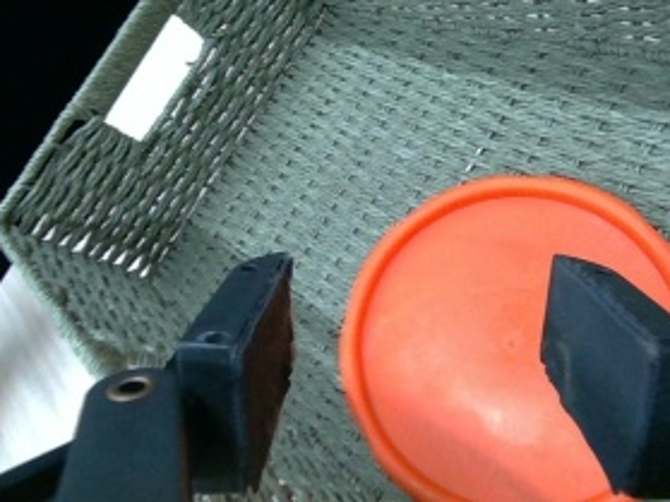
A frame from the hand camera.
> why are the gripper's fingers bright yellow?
They aren't yellow, the gripper fingers are dark, close to black.
> Work out how far the plate at column 507, row 349 is from the camera's viewpoint.
approximately 219 millimeters
> How far does the camera sit from the spot at pixel column 503, row 275?
approximately 232 millimeters
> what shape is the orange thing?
Round, with a raised rim
> How far is the spot at pixel column 339, row 111 from me, looking through this camera?
approximately 351 millimeters
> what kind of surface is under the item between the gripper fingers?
It's the woven, grey-green bottom of a basket.
